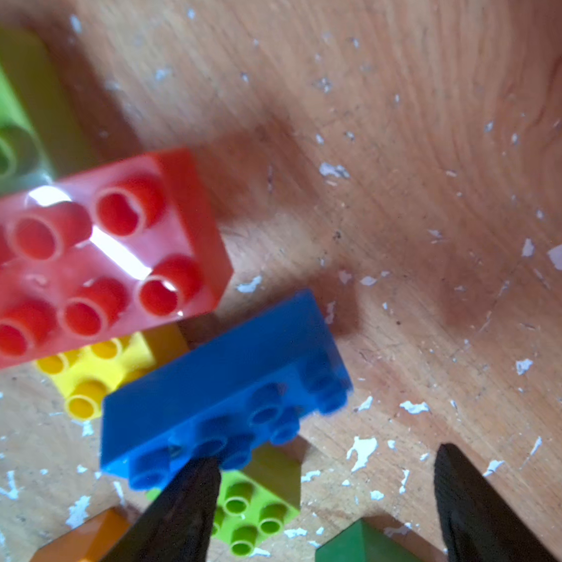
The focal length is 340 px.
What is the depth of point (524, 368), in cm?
13.2
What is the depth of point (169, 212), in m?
0.065
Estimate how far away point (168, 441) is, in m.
0.088
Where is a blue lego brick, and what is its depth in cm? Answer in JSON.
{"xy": [227, 400], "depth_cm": 8.9}
